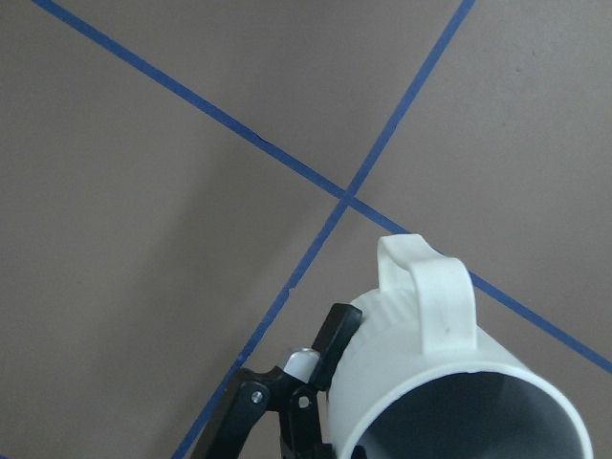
Which object lies further away from the lens, the spot at x=151, y=123 or the spot at x=554, y=426?
=> The spot at x=151, y=123.
depth of the spot at x=297, y=131
Measure in centimetres.
=> Approximately 40.8 cm.
Can you tell how far the spot at x=42, y=163 is from the camera? Measure in centimetres.
=> Approximately 40.0 cm.
At what distance from the camera does the spot at x=344, y=148 appear? Measure in centimetres.
=> Approximately 41.2 cm.
What is the distance between the spot at x=388, y=116 and the spot at x=554, y=426, measured point to point? Measure in centimetres.
=> Approximately 29.9 cm.
what's the real distance the spot at x=151, y=123 to the spot at x=42, y=163
Measure in centimetres.
=> Approximately 10.5 cm.
For the log: distance between the spot at x=344, y=148 and the spot at x=297, y=131? Measure in centimetres.
=> Approximately 4.6 cm.
